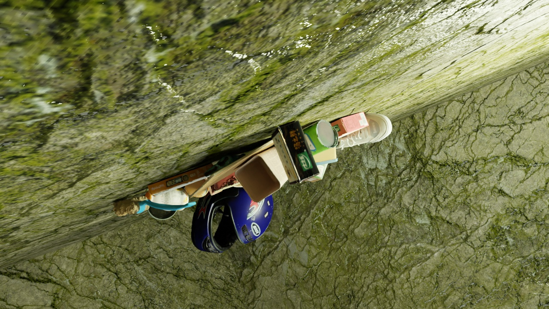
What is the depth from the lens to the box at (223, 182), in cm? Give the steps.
Edge pixels: (210, 194), (237, 179)
True span parallel to the image plane ≈ 8.3 cm
Apparent span = √((237 - 210)² + (194 - 179)²) = 31 px
Focal length ≈ 390 px
Distance = focal length · true span / apparent span = 390 · 8.3 / 31 = 104.4 cm
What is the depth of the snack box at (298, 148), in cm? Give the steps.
Edge pixels: (283, 124), (305, 180)
True span parallel to the image plane ≈ 11.8 cm
Apparent span = √((305 - 283)² + (180 - 124)²) = 60 px
Distance = focal length · true span / apparent span = 390 · 11.8 / 60 = 76.7 cm
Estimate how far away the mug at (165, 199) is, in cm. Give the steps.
Edge pixels: (147, 211), (188, 199)
True span parallel to the image plane ≈ 12.1 cm
Apparent span = √((188 - 147)² + (211 - 199)²) = 43 px
Distance = focal length · true span / apparent span = 390 · 12.1 / 43 = 109.7 cm
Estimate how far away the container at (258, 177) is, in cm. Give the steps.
Edge pixels: (243, 187), (281, 162)
True span parallel to the image plane ≈ 10.8 cm
Apparent span = √((281 - 243)² + (187 - 162)²) = 45 px
Distance = focal length · true span / apparent span = 390 · 10.8 / 45 = 93.6 cm
